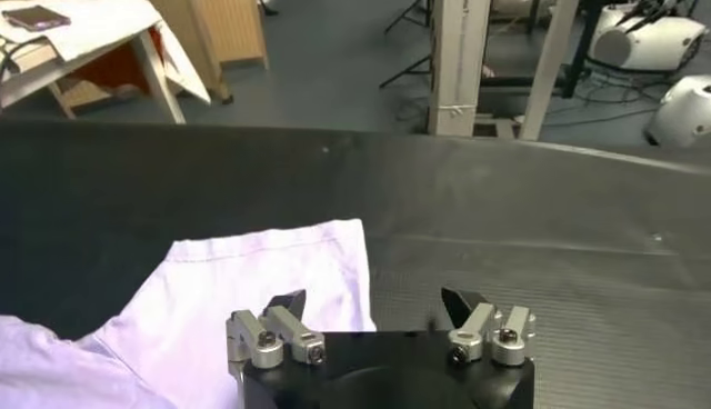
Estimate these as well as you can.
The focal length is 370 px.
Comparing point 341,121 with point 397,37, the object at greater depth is point 397,37.
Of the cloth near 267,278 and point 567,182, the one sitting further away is point 567,182.
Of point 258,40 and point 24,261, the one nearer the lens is point 24,261.
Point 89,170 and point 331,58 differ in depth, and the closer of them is point 89,170.
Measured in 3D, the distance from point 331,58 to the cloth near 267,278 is 2.574 meters.
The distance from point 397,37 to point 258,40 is 1.050 meters.
